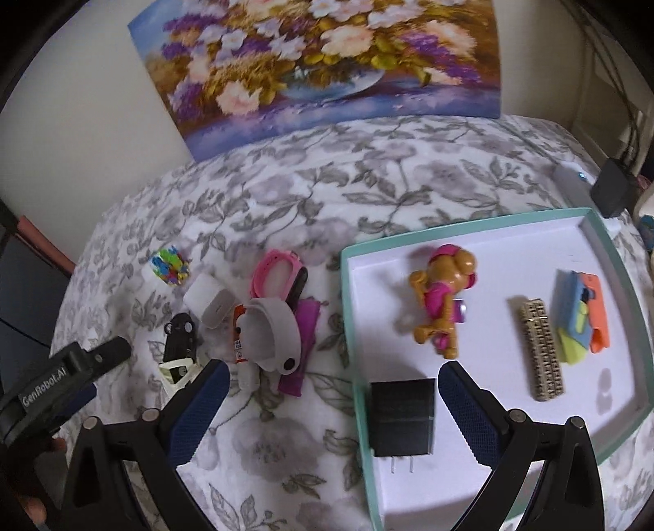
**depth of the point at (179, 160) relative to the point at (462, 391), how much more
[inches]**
14.7

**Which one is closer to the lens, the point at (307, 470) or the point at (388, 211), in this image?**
point at (307, 470)

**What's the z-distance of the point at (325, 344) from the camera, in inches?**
7.9

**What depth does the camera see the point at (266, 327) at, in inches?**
7.7

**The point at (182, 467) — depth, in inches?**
6.7

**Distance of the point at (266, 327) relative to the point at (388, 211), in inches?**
6.3

